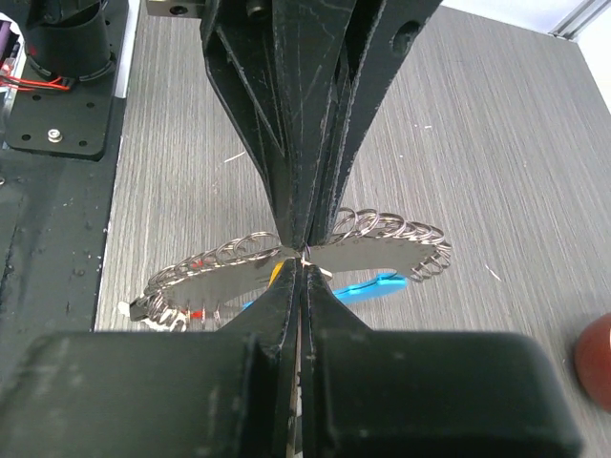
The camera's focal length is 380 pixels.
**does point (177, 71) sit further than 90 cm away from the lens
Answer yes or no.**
No.

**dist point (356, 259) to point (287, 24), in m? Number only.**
0.120

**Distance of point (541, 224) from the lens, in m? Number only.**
0.449

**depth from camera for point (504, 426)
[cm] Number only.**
3.0

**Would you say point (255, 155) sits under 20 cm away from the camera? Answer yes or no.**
Yes.

